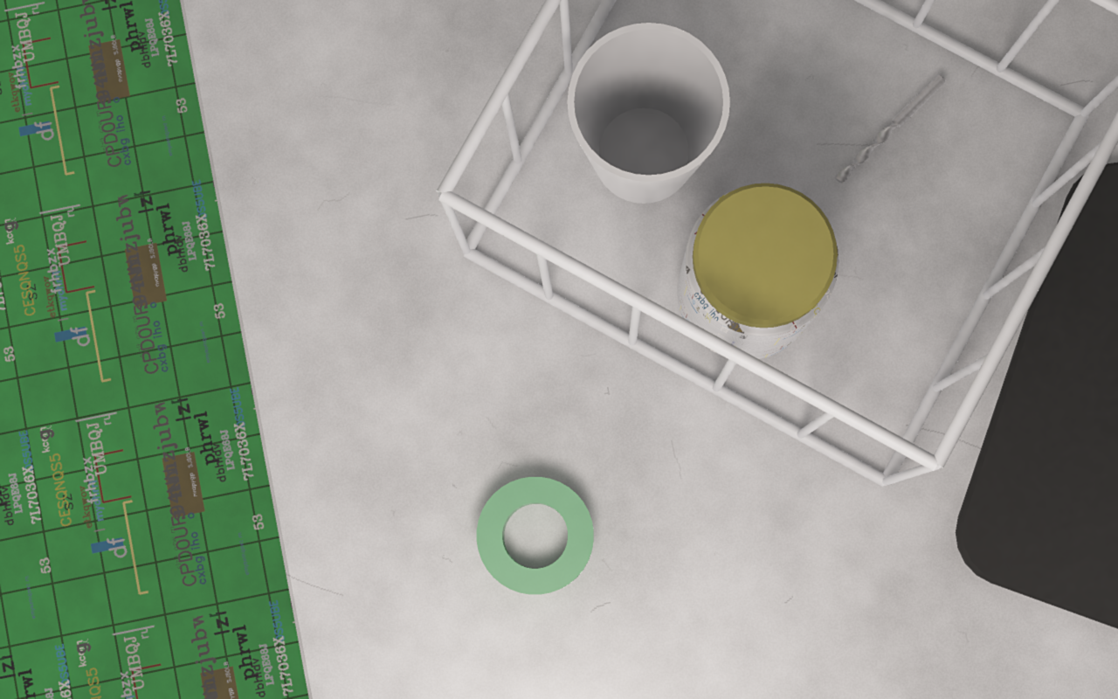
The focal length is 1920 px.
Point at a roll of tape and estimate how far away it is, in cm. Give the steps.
Position in the image: (500, 518)
Edge pixels: (534, 477), (534, 594)
Span in the image = 594 − 477 = 117 px
Real span ≈ 5.7 cm
Distance = focal length × real span ÷ span in the image = 1920 × 5.7 ÷ 117 = 93.5 cm
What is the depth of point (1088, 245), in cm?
95.0
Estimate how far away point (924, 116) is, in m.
0.970
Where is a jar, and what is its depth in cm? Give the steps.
Position in the image: (758, 267)
Edge pixels: (692, 228), (826, 301)
Span in the image = √((826 − 692)² + (301 − 228)²) = 153 px
Real span ≈ 6.6 cm
Distance = focal length × real span ÷ span in the image = 1920 × 6.6 ÷ 153 = 82.8 cm
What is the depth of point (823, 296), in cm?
85.4
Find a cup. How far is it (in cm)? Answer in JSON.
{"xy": [647, 108], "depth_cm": 97.0}
